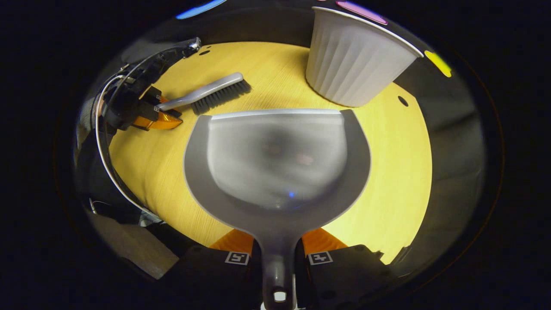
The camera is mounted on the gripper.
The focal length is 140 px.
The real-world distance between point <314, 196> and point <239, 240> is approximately ninety-eight millimetres.
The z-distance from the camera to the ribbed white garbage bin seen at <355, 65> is one hundred thirty-four millimetres.
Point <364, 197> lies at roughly two hundred three millimetres from the camera.
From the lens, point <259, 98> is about two hundred sixty-three millimetres away.
